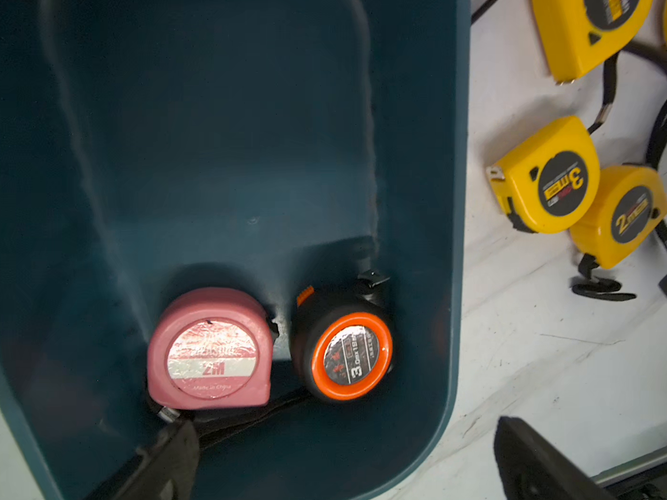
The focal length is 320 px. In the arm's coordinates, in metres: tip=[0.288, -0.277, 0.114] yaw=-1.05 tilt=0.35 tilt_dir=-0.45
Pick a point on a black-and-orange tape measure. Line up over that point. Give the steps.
Black-and-orange tape measure: pixel (343, 350)
Where the gripper would land: (289, 312)
Gap right in the picture ≈ 0.021 m
Gap up in the picture ≈ -0.010 m
Picture right, in the arm's axes = (cos(yaw), sin(yaw)) = (cos(-1.05), sin(-1.05)) = (0.498, -0.867)
Picture up, in the arm's axes = (-sin(yaw), cos(yaw)) = (0.867, 0.498)
Move = gap right · picture right + gap up · picture up = 0.021 · (0.498, -0.867) + (-0.010) · (0.867, 0.498) = (0.002, -0.023) m
Goal = tip + move = (0.288, -0.277) + (0.002, -0.023) = (0.290, -0.300) m
Length of the move = √(0.002² + (-0.023)²) = 0.023 m
Lined up before moving (within 0.02 m)? 0.023 ≥ 0.02, so no
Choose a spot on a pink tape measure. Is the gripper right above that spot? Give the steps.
Pink tape measure: pixel (209, 350)
Where the gripper would land: (289, 312)
Gap right in the picture ≈ -0.040 m
Gap up in the picture ≈ -0.010 m
Picture right, in the arm's axes = (cos(yaw), sin(yaw)) = (cos(-1.05), sin(-1.05)) = (0.498, -0.867)
Picture up, in the arm's axes = (-sin(yaw), cos(yaw)) = (0.867, 0.498)
Move = gap right · picture right + gap up · picture up = -0.040 · (0.498, -0.867) + (-0.010) · (0.867, 0.498) = (-0.029, 0.030) m
Goal = tip + move = (0.288, -0.277) + (-0.029, 0.030) = (0.259, -0.247) m
Length of the move = √((-0.029)² + 0.030²) = 0.042 m
Lined up (within 0.02 m)? 0.042 ≥ 0.02, so no
